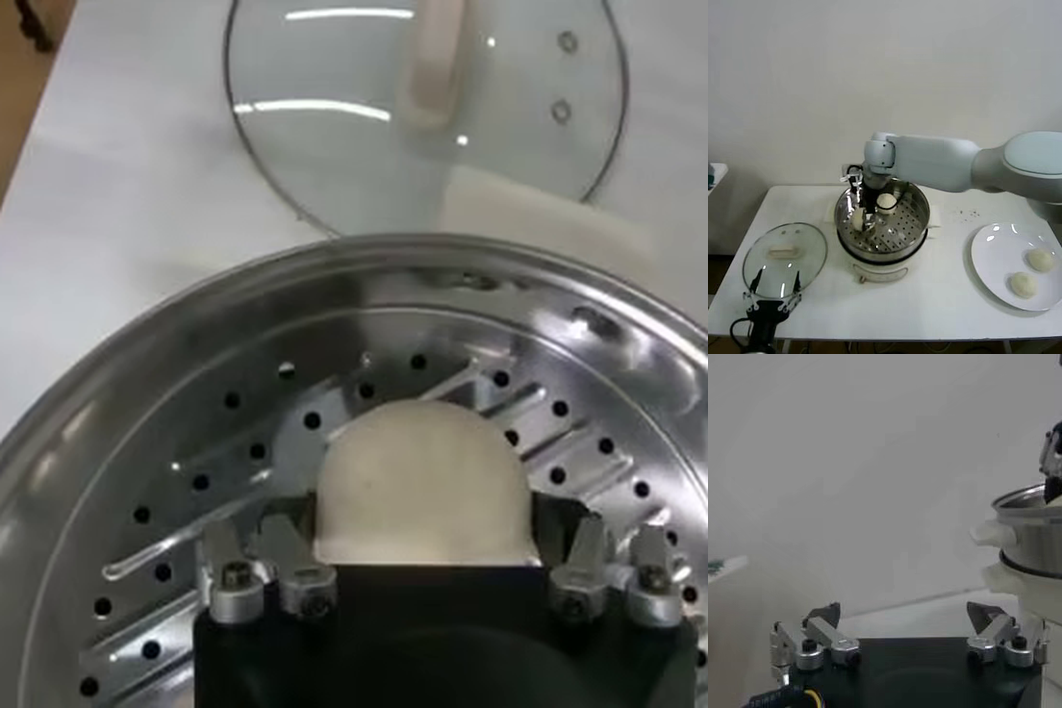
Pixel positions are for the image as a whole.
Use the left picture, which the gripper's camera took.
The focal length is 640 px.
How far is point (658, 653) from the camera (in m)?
0.14
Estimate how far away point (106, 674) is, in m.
0.23
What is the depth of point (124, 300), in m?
0.40
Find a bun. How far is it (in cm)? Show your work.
Location: (416, 491)
Endpoints: (318, 482), (528, 482)
Apparent span = 528 - 318 = 210 px
True span ≈ 7.7 cm
Depth = focal length × true span / apparent span = 640 × 7.7 / 210 = 23.5 cm
